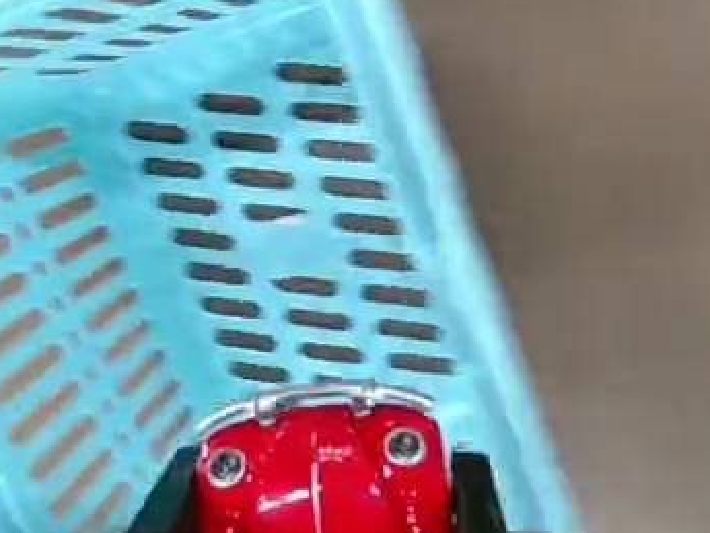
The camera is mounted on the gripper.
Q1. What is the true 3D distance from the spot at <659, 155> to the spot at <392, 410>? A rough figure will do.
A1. Close to 300 mm.

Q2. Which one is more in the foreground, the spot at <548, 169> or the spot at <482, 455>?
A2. The spot at <482, 455>, I think.

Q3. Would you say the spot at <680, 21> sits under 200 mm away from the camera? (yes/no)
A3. no

